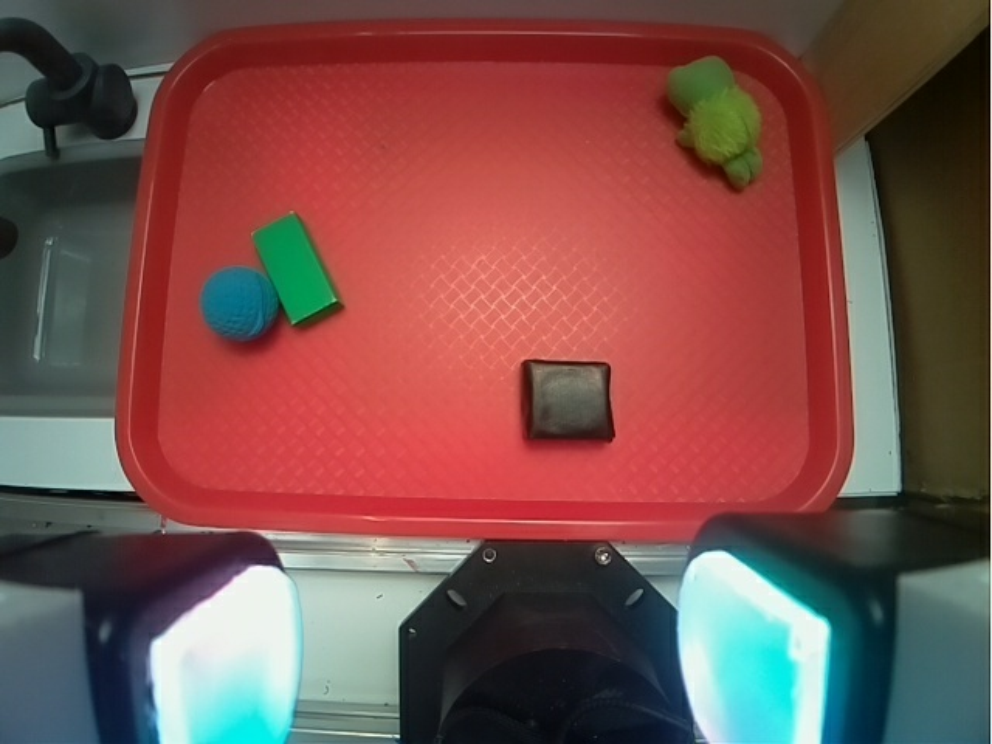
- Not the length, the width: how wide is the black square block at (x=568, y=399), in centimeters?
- 4.9 centimeters.
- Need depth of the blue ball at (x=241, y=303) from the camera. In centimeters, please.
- 28.8 centimeters.
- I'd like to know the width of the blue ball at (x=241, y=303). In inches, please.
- 1.7 inches.
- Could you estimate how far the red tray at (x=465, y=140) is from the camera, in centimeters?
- 31.8 centimeters.
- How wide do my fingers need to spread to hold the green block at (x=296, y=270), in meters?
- 0.032 meters.
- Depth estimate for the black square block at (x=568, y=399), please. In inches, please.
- 11.2 inches.
